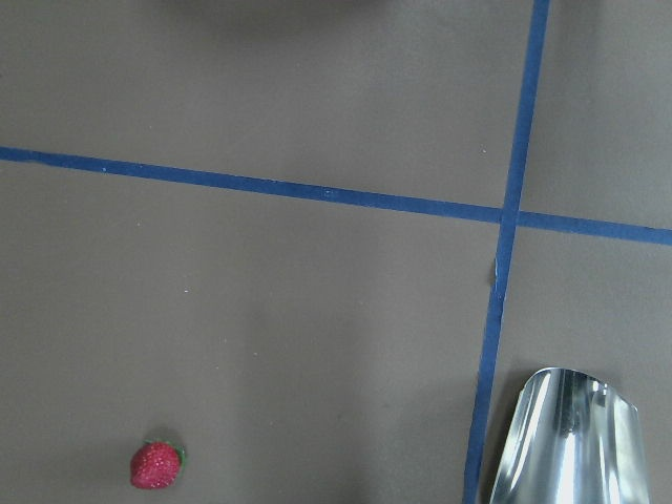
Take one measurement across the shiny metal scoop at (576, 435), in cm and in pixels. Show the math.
True span: about 8.3 cm
Endpoints: (508, 435), (641, 435)
Apparent span = 641 - 508 = 133 px
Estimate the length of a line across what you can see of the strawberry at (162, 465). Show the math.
True span: about 3.4 cm
Endpoints: (130, 465), (183, 465)
Apparent span = 183 - 130 = 53 px
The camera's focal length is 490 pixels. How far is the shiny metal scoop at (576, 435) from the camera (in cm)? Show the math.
Distance from the camera = focal length * true span / apparent span = 490 * 8.3 / 133 = 30.6 cm
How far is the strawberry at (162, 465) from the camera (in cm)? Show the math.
Distance from the camera = focal length * true span / apparent span = 490 * 3.4 / 53 = 31.4 cm
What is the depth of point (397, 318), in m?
0.332
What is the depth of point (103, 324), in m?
0.352
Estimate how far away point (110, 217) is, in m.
0.351
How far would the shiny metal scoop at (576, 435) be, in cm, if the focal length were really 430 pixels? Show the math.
Distance from the camera = focal length * true span / apparent span = 430 * 8.3 / 133 = 26.8 cm
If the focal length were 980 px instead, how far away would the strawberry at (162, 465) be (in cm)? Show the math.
Distance from the camera = focal length * true span / apparent span = 980 * 3.4 / 53 = 62.9 cm
